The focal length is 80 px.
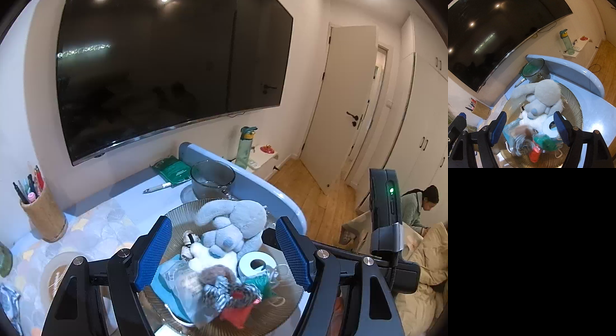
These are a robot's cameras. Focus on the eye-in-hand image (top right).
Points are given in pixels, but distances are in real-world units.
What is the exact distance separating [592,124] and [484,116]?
22.45 inches

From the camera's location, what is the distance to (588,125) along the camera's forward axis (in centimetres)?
15.7

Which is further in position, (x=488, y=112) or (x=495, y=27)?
(x=488, y=112)

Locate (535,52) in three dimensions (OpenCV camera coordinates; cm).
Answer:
(2.7, -23.6, 55.8)

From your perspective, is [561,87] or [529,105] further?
[529,105]

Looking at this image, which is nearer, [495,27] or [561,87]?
[561,87]

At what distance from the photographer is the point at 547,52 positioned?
0.615m

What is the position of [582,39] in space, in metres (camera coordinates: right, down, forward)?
(0.591, -0.549, 0.697)

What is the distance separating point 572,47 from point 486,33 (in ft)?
2.245

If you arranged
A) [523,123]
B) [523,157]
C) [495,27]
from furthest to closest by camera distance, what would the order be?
[495,27], [523,123], [523,157]

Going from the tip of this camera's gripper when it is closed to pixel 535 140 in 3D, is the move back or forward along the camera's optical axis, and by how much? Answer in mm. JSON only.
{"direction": "forward", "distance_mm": 22}

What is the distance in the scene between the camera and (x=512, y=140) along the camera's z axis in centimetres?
19.0

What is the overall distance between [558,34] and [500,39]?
523mm

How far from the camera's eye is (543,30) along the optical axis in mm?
508

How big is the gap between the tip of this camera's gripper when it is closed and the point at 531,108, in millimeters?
101

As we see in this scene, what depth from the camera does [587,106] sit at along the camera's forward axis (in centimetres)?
19.3

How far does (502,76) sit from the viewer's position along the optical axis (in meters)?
0.506

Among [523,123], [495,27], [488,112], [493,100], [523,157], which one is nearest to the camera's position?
[523,157]

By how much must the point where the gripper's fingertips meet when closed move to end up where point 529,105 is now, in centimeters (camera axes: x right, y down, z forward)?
(-0.5, 1.6, 10.5)

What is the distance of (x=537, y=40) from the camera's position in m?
0.528

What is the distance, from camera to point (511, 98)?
30.1 cm

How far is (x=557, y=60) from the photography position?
271 mm

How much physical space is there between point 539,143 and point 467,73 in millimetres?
417

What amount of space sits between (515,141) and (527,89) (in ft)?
0.524

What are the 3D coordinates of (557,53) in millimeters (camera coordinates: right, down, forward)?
(237, -285, 671)

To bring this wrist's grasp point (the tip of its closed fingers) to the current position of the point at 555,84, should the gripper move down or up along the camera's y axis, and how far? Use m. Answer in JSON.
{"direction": "up", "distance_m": 0.047}

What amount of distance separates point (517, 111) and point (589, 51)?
4.602 ft
